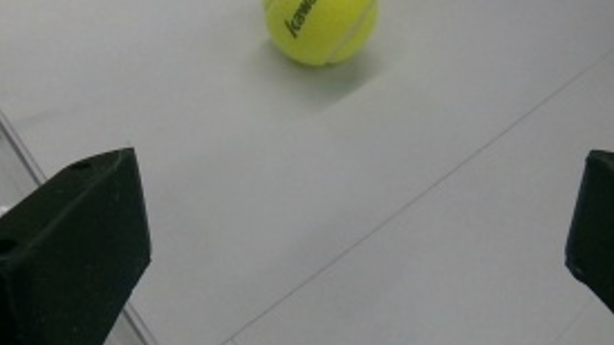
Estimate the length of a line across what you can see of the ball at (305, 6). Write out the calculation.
Actual size: about 6.0 cm
Opposite edges: (265, 6), (377, 6)
Apparent size = 377 - 265 = 112 px
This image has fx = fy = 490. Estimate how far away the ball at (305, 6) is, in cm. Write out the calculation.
Depth = focal length * actual size / apparent size = 490 * 6.0 / 112 = 26.2 cm
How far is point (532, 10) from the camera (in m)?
0.352
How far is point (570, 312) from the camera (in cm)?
21.9
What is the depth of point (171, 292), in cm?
20.1
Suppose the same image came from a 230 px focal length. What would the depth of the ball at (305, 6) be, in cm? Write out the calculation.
Depth = focal length * actual size / apparent size = 230 * 6.0 / 112 = 12.3 cm
